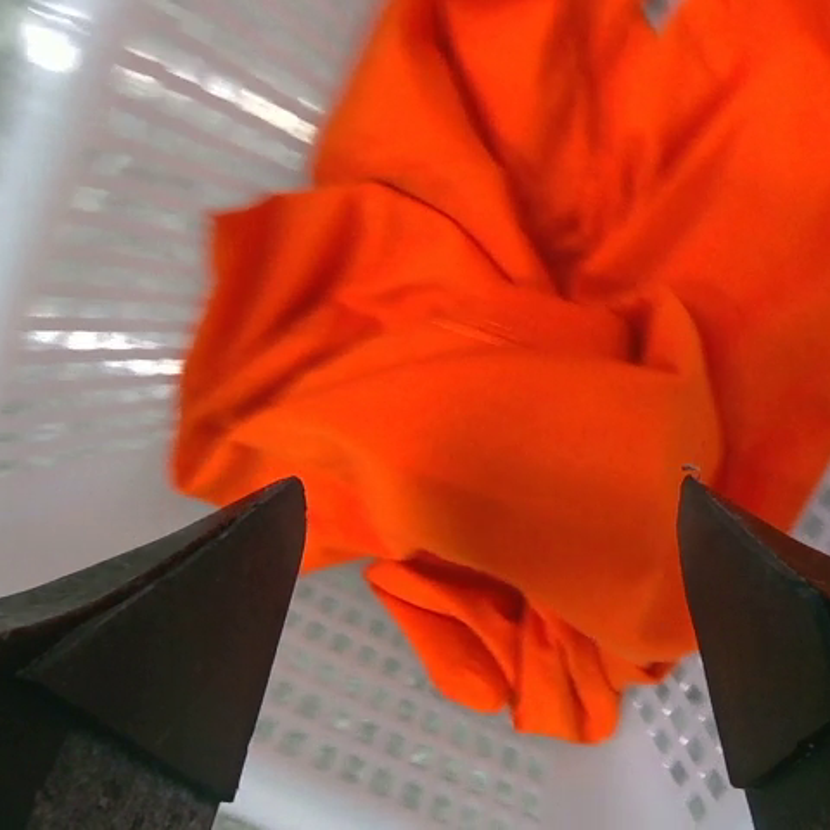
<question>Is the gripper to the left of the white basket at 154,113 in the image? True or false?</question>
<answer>false</answer>
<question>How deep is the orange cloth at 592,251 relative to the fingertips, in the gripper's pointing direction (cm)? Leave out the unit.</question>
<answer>11.5</answer>
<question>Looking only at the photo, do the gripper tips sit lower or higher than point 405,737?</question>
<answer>higher</answer>
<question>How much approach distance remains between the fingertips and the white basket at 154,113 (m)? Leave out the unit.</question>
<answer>0.158</answer>
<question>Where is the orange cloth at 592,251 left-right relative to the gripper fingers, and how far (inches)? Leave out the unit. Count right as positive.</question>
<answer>1.3</answer>
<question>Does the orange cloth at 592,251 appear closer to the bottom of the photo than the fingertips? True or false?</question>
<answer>false</answer>
